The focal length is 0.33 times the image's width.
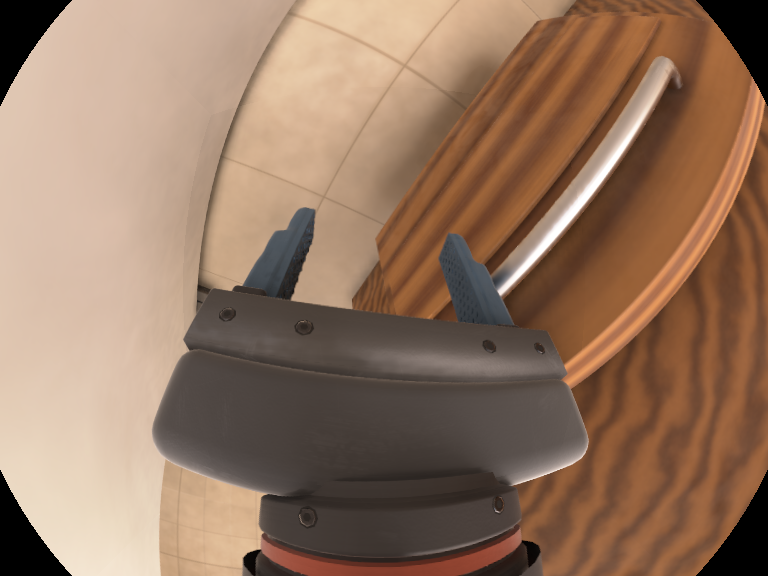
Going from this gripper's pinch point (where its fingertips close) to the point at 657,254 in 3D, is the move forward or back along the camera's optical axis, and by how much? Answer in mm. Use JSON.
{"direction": "back", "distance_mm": 76}

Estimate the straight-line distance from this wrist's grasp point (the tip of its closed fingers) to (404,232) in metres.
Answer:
0.183

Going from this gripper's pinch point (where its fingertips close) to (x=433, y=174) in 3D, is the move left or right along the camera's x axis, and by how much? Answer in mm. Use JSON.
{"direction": "right", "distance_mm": 66}

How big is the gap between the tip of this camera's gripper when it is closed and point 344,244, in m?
0.485

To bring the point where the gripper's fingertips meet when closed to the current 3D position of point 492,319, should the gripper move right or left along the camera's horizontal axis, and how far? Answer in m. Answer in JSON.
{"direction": "right", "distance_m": 0.046}

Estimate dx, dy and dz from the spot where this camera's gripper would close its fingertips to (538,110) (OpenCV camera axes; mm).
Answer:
(140, -126, 11)

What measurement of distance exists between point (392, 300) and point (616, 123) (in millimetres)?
270

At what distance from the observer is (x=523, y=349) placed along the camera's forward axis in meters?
0.069

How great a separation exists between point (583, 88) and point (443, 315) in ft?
0.775

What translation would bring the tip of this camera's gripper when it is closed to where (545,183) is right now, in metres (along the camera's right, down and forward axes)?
(0.116, -0.042, -0.004)

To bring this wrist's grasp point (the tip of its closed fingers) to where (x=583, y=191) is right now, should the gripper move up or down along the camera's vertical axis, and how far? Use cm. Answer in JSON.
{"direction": "up", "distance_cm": 1.9}

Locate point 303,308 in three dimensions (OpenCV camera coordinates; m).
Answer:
(-0.021, 0.005, 0.064)

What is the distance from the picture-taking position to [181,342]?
532 millimetres

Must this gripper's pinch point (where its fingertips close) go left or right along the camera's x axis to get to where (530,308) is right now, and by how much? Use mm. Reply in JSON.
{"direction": "right", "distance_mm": 92}

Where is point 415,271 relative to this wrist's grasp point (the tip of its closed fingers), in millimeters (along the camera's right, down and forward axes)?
(34, 15, 113)

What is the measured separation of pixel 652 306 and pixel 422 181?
304 mm

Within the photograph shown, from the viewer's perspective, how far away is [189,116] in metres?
0.204

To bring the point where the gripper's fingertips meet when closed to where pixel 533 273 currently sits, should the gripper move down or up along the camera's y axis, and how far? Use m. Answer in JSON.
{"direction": "down", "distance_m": 0.023}

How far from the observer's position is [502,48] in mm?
325

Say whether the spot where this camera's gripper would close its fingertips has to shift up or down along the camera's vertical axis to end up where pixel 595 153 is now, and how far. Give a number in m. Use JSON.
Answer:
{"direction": "up", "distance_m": 0.042}
